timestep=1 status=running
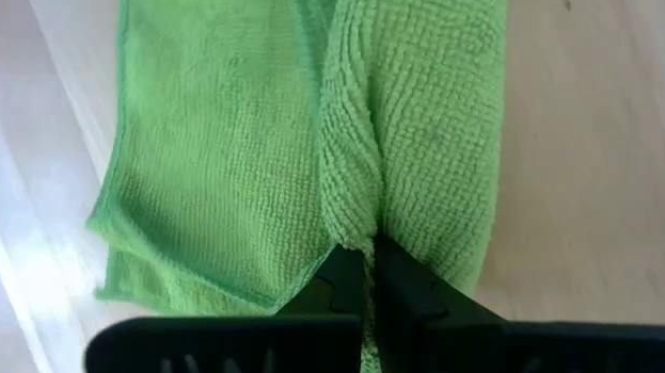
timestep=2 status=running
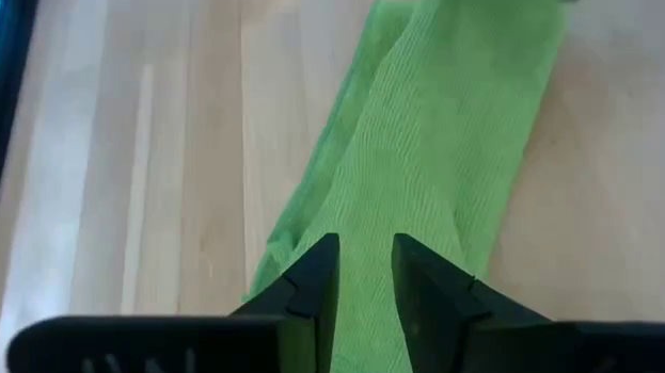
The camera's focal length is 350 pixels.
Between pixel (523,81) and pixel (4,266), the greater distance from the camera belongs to pixel (4,266).
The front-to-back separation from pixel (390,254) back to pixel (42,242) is 91 mm.
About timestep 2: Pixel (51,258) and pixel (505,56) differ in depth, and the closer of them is pixel (505,56).
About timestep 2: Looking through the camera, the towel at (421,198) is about 173 mm away.
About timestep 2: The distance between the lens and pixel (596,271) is 146 mm.
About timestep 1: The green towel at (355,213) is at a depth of 96 mm.
